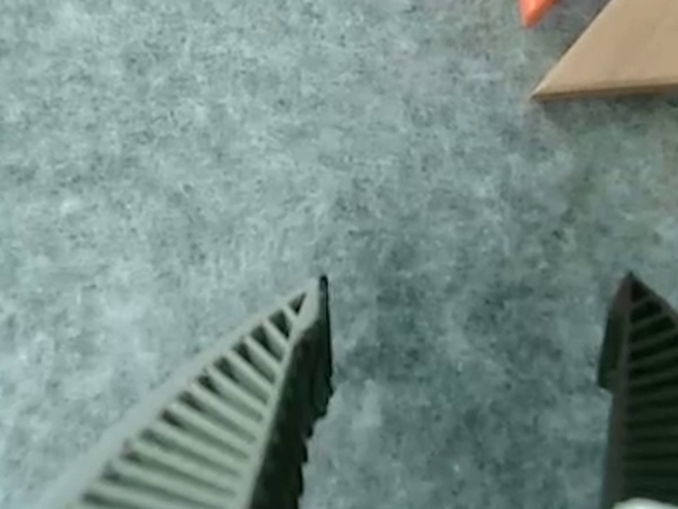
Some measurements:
1. Checking: how far is point column 403, row 94 from my camera right now (cm)? Answer in a sentence.
I'd estimate 14.4 cm.
2. What is the depth value of point column 578, row 139 (cm)? Tell me briefly.
Roughly 14.0 cm from the viewpoint.
3. What's the camera depth reading for point column 257, row 171 (cm)? Tell me briefly.
Depth: 14.3 cm.
4. what is distance of point column 549, row 391 to the camera
Measure in cm. Tell me briefly.
Depth: 13.3 cm.
5. Tell me the distance between the camera and point column 677, row 292. Measure in cm. Tell me briefly.
Maybe 13.4 cm.
6. Camera distance of point column 578, row 140 (cm)? Tell me briefly.
14.0 cm or so.
